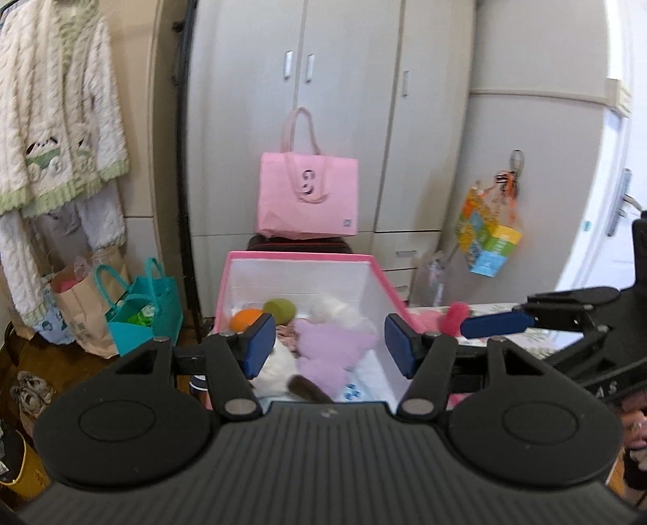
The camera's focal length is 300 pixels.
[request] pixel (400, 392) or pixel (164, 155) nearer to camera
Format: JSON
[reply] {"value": "pixel (400, 392)"}
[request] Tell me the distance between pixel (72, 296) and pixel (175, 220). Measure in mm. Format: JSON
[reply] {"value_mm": 584}
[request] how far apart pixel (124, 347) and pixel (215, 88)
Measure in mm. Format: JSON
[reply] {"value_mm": 872}
